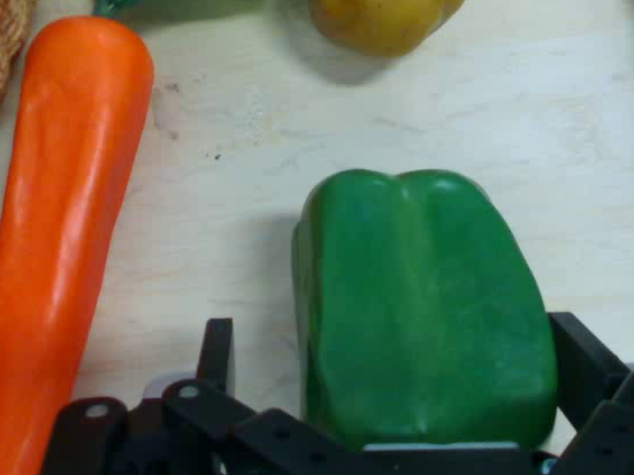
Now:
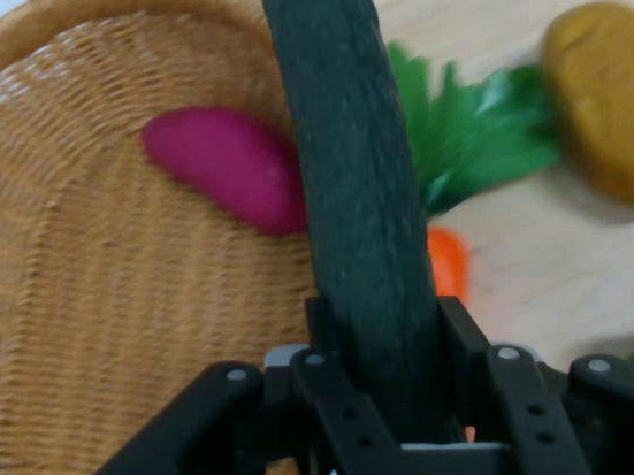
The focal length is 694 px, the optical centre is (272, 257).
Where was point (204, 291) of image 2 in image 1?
out of view
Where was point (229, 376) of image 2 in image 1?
on the gripper
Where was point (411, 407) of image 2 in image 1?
out of view
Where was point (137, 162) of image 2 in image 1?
out of view
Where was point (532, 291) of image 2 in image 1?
[227, 145]
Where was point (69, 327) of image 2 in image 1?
out of view
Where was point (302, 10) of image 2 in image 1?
out of view
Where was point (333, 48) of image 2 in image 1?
out of view
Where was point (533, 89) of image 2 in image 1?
out of view
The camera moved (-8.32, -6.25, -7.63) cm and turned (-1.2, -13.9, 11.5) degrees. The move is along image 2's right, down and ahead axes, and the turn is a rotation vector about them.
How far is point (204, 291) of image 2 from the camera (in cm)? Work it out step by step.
Same point in image 1: out of view, so can't triangulate
Depth ≈ 35.9 cm
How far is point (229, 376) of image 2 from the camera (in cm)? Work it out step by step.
Same point in image 1: it moves with the camera, so can't triangulate
Depth ≈ 14.5 cm
